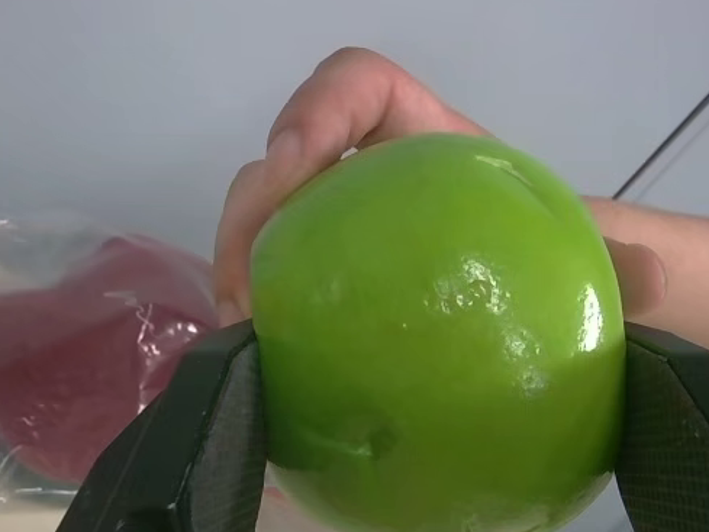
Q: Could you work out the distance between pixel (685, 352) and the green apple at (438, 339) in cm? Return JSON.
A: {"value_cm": 3.5}
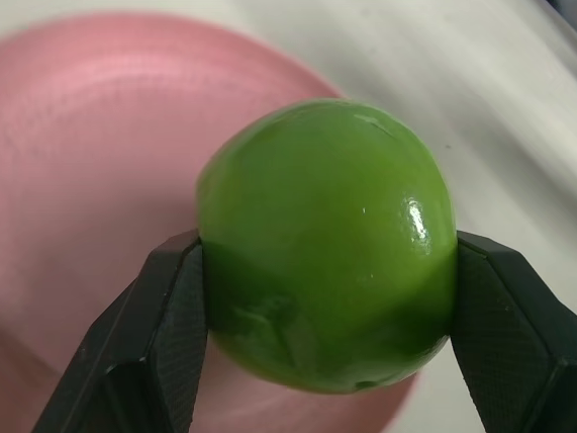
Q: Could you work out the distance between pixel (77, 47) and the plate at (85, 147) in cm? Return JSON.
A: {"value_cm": 4.7}
